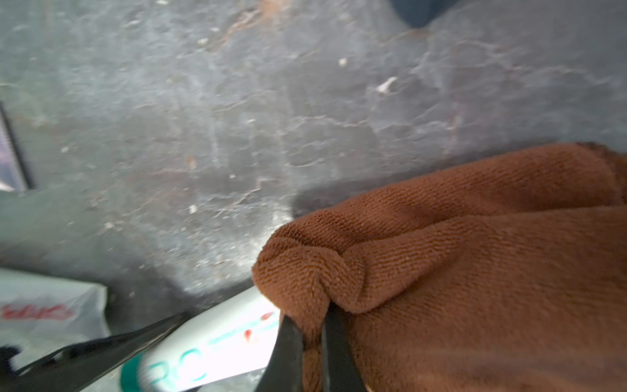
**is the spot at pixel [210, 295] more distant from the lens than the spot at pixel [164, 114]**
Yes.

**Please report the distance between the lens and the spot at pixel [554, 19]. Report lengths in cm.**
Around 7.5 centimetres.

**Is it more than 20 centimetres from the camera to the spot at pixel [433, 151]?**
No.

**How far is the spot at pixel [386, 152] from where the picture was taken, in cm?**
Around 9.6 centimetres.

